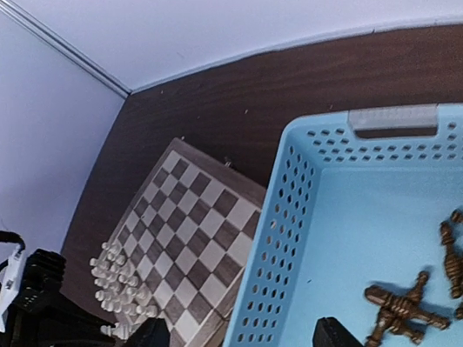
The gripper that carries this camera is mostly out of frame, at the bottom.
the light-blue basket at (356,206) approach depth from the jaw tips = 0.188 m
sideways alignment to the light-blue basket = Right by 0.121 m
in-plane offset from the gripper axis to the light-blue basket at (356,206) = Right by 0.121 m; down by 0.055 m
